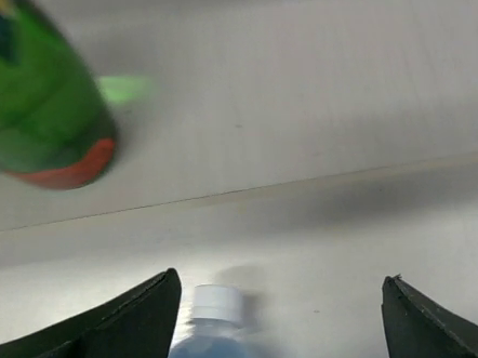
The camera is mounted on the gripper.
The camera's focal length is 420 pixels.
The along-axis distance from the fingertips to the green bottle at 32,120 works out to 0.065 m.
The green bottle at 32,120 is positioned to the gripper's left.
